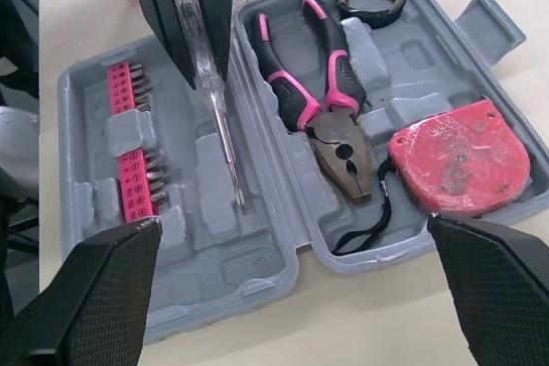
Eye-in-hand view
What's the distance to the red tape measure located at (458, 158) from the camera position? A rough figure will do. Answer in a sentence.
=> The distance between the lens and the red tape measure located at (458, 158) is 7in.
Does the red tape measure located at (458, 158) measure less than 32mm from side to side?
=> no
